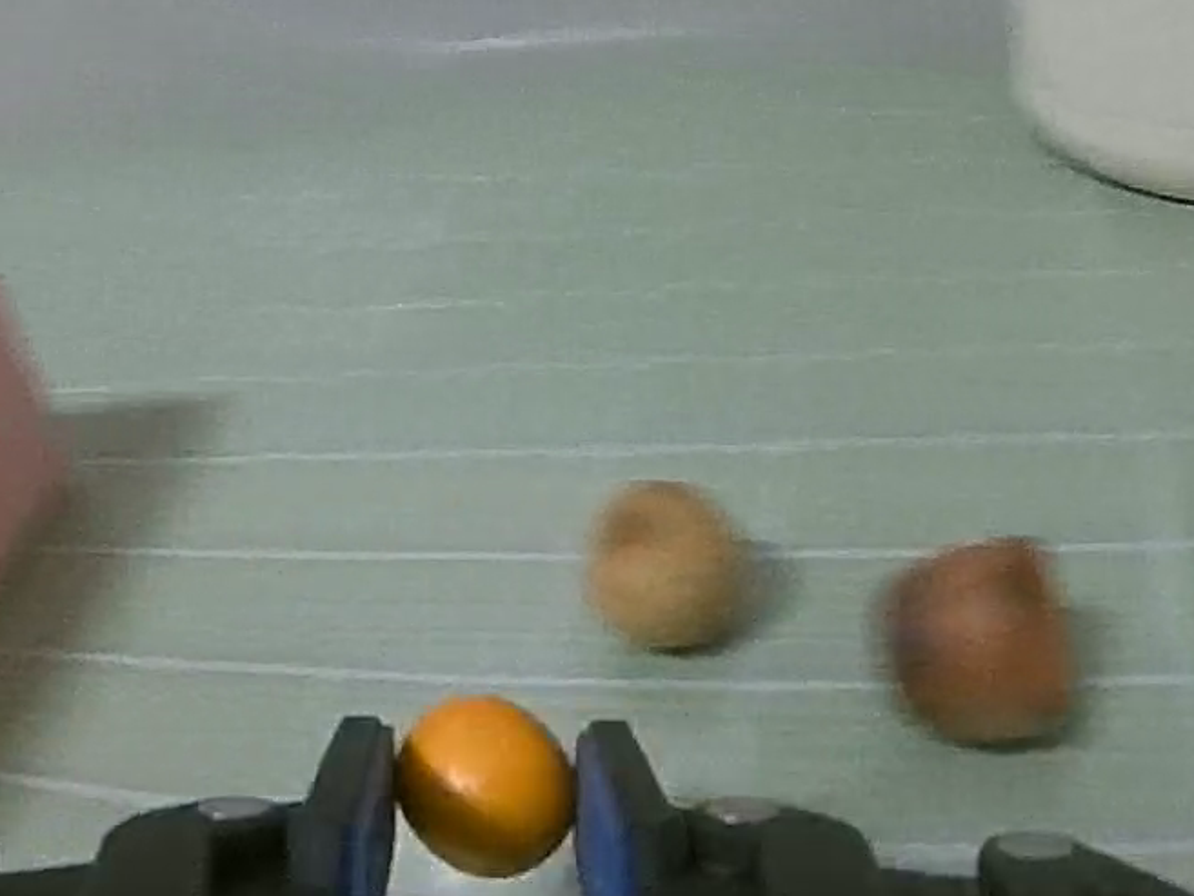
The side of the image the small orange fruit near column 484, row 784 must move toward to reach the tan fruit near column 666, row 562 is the right.
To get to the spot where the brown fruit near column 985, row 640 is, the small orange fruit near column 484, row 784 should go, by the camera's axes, 6.8 cm right, 0.4 cm up and 5.0 cm forward.
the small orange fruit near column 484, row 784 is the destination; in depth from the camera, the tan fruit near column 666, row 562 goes closer
